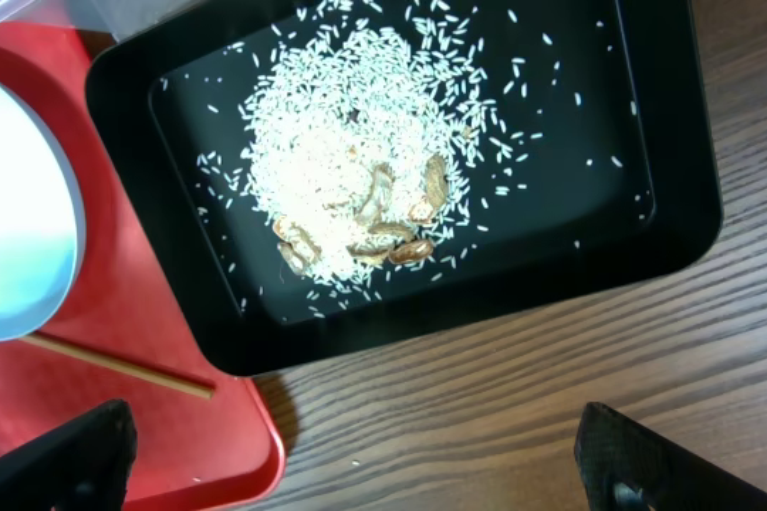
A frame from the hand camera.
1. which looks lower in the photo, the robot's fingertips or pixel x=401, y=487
pixel x=401, y=487
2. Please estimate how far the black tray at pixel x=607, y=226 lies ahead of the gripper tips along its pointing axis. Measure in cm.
approx. 15.9 cm
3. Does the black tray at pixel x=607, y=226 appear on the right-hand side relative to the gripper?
yes
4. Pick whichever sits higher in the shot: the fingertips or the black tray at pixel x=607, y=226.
the black tray at pixel x=607, y=226
